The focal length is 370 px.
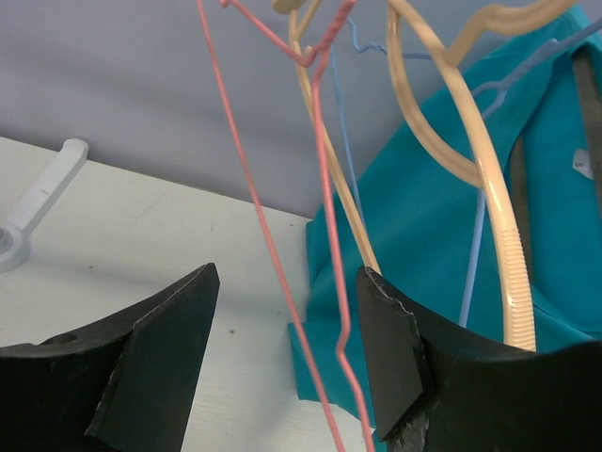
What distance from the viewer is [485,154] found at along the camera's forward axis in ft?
0.471

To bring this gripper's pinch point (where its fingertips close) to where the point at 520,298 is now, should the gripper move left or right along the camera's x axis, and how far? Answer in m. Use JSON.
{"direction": "right", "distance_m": 0.078}

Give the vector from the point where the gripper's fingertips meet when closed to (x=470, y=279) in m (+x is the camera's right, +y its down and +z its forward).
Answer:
(0.137, 0.020, 0.134)

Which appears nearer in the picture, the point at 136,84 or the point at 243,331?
the point at 136,84

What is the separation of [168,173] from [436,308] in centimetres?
46.0

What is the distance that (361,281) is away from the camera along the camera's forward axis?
0.138 m

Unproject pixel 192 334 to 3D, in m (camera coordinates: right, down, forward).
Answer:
(-0.034, 0.032, 0.115)

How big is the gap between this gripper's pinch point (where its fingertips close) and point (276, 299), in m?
0.416

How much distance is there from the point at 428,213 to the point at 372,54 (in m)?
0.189

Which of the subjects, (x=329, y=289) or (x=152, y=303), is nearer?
(x=152, y=303)

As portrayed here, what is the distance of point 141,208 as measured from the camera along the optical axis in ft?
1.816

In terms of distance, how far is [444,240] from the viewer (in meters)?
0.324

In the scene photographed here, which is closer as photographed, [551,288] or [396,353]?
[396,353]

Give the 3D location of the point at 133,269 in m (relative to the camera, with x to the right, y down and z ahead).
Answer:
(-0.232, 0.053, 0.507)

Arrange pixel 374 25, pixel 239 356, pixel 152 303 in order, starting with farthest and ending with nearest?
pixel 239 356, pixel 374 25, pixel 152 303

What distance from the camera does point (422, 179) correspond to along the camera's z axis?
386mm

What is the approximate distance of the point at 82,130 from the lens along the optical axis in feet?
1.746

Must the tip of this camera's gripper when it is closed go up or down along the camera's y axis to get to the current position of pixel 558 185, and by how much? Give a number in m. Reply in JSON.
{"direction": "up", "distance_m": 0.047}

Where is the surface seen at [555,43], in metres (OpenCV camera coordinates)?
(0.175, -0.129, 0.251)

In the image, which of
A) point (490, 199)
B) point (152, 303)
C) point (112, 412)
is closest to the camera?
point (112, 412)

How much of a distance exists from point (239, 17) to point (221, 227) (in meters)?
0.302

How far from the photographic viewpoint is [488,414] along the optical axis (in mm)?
51

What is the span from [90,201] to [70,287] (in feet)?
0.430

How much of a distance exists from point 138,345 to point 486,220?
268 mm

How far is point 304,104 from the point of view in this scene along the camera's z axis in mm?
469

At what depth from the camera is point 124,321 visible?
8.5 cm

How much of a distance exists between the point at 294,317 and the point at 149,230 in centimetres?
24.9
